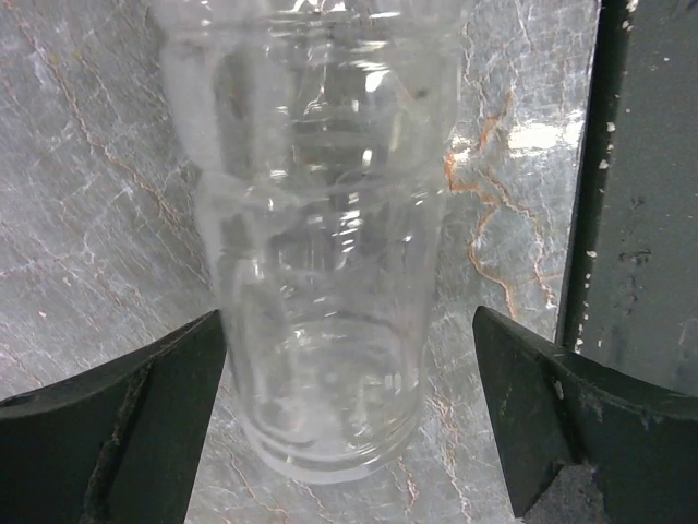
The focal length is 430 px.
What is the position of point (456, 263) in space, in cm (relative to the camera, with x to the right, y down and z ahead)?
(3.7, 0.0, 15.6)

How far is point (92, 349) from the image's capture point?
7.75 inches

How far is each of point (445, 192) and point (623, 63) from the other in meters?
0.060

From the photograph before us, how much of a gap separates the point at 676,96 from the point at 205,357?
0.512 ft

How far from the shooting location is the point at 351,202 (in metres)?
0.139

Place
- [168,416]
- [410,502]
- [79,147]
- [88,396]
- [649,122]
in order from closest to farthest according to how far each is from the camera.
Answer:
1. [88,396]
2. [168,416]
3. [649,122]
4. [79,147]
5. [410,502]

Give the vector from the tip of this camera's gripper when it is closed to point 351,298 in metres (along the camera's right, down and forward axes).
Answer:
(0.000, -0.006, 0.007)

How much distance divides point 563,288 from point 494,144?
0.063 metres

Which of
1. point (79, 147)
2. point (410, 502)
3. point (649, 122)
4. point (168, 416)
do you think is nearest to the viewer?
point (168, 416)

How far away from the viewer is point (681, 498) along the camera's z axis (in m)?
0.059

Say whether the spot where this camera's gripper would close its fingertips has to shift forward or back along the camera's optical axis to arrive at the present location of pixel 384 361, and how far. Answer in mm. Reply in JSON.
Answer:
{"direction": "forward", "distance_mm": 22}

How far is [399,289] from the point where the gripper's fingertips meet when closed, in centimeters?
2.2

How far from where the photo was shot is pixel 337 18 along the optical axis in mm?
117

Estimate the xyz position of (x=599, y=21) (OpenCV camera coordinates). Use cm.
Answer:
(6.6, -6.6, 11.4)

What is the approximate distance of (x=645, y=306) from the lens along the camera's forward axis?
0.518ft

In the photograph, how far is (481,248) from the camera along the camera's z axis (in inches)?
6.01

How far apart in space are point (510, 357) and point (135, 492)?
0.094m

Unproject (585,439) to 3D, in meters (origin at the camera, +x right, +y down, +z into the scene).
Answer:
(0.043, 0.033, 0.078)

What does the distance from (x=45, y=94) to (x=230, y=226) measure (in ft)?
0.235

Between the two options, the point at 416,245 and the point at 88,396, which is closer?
the point at 88,396

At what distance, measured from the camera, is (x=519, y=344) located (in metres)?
0.109

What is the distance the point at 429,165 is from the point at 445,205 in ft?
0.052

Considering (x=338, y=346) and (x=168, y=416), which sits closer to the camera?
(x=168, y=416)

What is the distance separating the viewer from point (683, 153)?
0.422 feet

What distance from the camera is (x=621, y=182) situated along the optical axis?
0.444ft

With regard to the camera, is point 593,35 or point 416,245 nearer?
point 593,35

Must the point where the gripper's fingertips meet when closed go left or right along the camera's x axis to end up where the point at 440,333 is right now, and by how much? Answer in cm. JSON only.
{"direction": "right", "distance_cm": 3.6}
